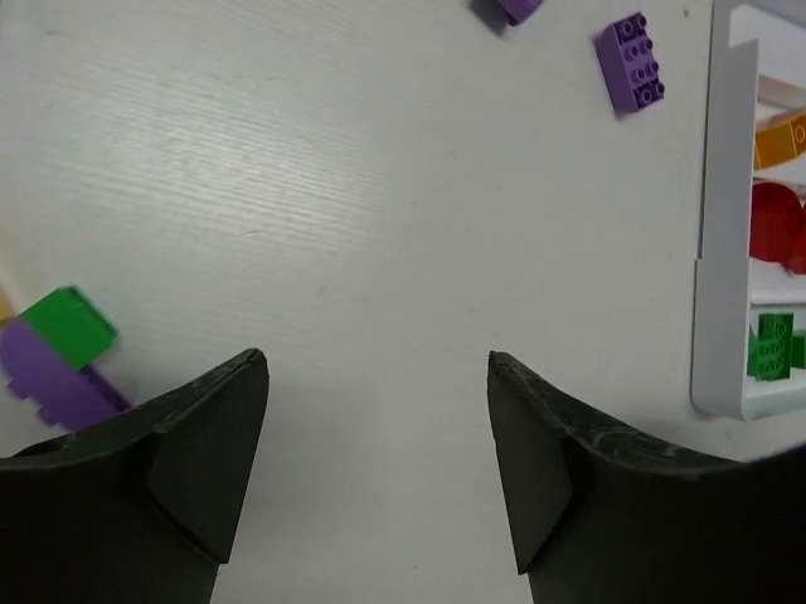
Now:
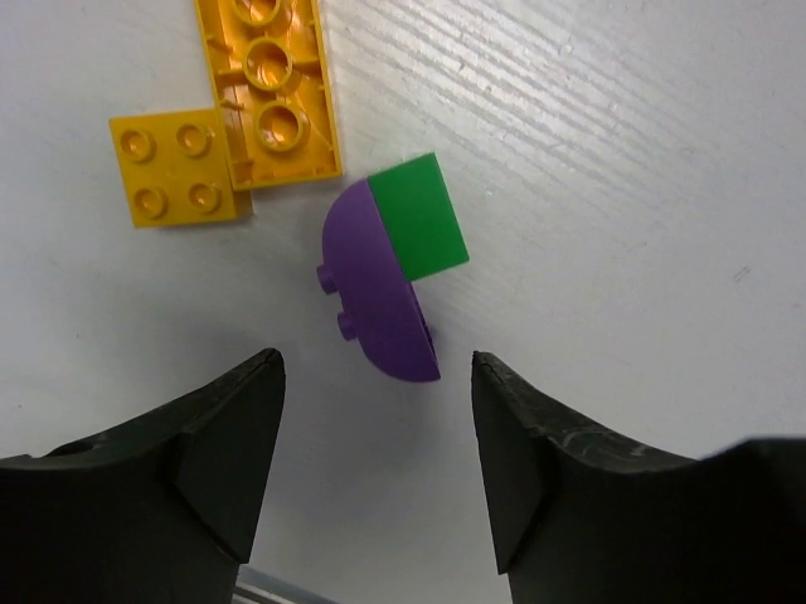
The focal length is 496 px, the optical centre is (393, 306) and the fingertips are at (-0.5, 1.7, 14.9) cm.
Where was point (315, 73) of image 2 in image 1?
out of view
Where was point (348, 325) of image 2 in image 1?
[48, 415]
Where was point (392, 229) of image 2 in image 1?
[54, 341]
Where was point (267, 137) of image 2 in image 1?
out of view
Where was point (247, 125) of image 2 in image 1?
out of view
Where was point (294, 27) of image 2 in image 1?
out of view
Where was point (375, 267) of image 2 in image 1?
[51, 370]
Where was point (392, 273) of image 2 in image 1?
[64, 370]
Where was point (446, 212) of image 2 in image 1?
[90, 317]
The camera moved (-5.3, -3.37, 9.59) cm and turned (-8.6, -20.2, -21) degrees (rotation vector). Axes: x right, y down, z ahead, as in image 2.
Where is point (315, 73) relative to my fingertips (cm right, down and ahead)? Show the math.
Match in image 1: out of view, so can't triangulate
Depth ≈ 13.8 cm
Right of the camera = (x - centre x) * depth / focal length = (315 - 393) * 13.8 / 496 = -2.2 cm
Down from the camera = (y - centre y) * depth / focal length = (73 - 306) * 13.8 / 496 = -6.5 cm
Offset = (right, down, depth) - fingertips = (-2.2, -6.5, 13.8) - (-0.5, 1.7, 14.9) = (-1.7, -8.2, -1.1) cm
Between the fingers? no
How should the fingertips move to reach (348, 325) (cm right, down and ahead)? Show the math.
Match in image 1: (48, 415)
Lens distortion: small
Corrected for the turn = (48, 415) rotated by (8.6, 20.2, 21) degrees = (261, 248)
Disparity in x = 261 - 348 = -87 px
Pixels from centre = 261 - 393 = -132 px
Depth = (focal length * move right - pixels from centre * move ahead) / disparity = (496 * (-5.3) - (-132) * 9.59) / (-87) = (-2628.8 - (-1265.88)) / (-87) = -1362.92 / (-87) = 15.7 cm
Right of the camera = (x - centre x) * depth / focal length = (348 - 393) * 15.7 / 496 = -1.4 cm
Down from the camera = (y - centre y) * depth / focal length = (325 - 306) * 15.7 / 496 = 0.6 cm
Offset = (right, down, depth) - fingertips = (-1.4, 0.6, 15.7) - (-0.5, 1.7, 14.9) = (-0.9, -1.1, 0.8) cm
Between the fingers? maybe
